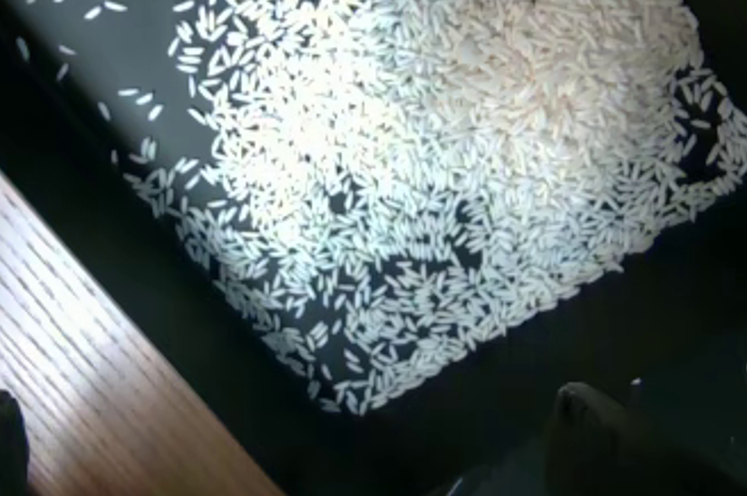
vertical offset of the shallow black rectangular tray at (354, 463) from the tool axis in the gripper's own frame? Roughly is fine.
Down: 0.13 meters
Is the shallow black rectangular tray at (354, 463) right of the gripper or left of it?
Right
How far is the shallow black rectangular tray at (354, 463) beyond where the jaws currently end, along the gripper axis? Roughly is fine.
~0.11 meters
